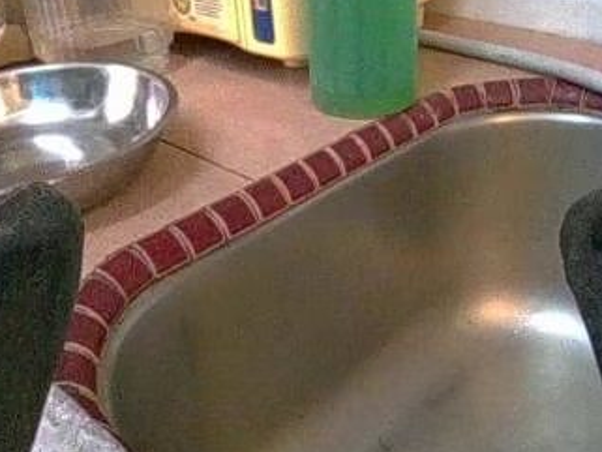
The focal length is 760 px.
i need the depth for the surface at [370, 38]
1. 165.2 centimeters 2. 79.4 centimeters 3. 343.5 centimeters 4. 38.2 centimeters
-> 4
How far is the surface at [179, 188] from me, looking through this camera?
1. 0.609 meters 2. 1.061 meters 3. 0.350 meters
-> 3
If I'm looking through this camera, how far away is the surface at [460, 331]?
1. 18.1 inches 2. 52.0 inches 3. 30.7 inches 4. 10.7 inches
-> 1
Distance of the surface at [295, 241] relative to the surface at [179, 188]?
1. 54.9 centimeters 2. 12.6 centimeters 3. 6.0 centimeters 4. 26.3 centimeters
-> 3
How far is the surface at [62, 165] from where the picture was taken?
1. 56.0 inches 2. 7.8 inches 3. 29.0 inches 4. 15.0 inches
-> 4
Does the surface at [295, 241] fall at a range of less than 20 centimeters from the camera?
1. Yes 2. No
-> 2
